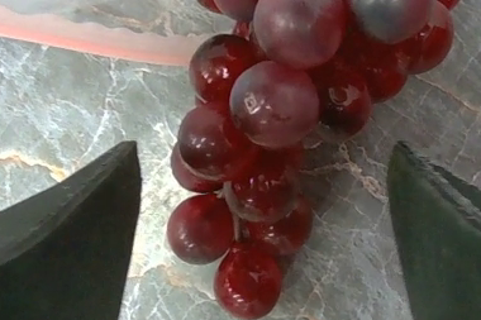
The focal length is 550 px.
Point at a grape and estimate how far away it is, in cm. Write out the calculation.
Location: (305, 0)
Edge pixels: (255, 6), (342, 34)
Size in pixels = √((342 - 255)² + (34 - 6)²) = 91 px
True size ≈ 1.9 cm
Distance = focal length × true size / size in pixels = 550 × 1.9 / 91 = 11.5 cm
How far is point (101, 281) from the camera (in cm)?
11.4
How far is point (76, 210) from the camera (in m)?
0.10
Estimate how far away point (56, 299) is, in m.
0.09
